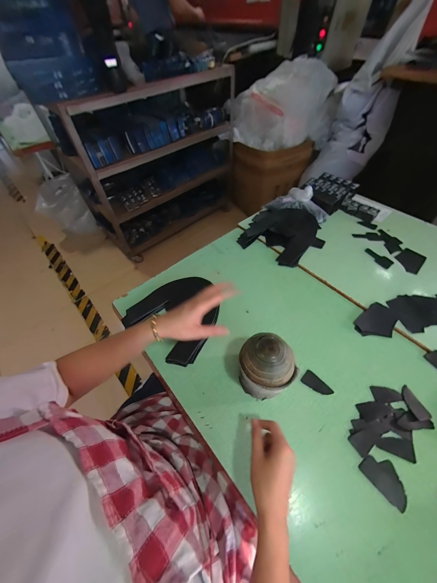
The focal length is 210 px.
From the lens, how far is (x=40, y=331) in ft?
4.708

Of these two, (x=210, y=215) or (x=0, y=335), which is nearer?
(x=0, y=335)

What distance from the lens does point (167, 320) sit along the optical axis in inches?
14.51

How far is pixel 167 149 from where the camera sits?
135.8 centimetres

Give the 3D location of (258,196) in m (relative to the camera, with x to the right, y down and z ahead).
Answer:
(0.365, -0.868, 1.941)

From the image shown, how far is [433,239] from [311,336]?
0.611 meters

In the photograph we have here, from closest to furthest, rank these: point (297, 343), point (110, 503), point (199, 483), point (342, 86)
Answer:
point (110, 503), point (199, 483), point (297, 343), point (342, 86)

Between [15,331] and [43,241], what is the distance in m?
0.850

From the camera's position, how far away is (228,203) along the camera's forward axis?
6.610ft

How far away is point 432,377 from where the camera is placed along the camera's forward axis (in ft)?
1.578

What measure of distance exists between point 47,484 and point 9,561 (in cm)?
4.9

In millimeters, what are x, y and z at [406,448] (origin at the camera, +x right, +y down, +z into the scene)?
(364, 303, 412)

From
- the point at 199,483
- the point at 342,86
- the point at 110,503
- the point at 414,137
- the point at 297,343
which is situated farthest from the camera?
the point at 342,86

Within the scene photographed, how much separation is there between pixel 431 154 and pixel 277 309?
1913 millimetres

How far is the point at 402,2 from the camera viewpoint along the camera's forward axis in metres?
1.117

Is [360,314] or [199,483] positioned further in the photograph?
[360,314]

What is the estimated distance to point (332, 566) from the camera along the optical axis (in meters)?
0.335

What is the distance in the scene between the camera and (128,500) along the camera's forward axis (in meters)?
0.211

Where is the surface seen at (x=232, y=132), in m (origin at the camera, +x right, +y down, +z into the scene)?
(0.108, -1.218, 1.635)

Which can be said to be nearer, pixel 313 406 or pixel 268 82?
pixel 313 406

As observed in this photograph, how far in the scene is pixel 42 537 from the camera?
15.8cm

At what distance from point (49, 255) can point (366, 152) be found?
257.2cm

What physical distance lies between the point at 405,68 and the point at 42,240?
2735 millimetres
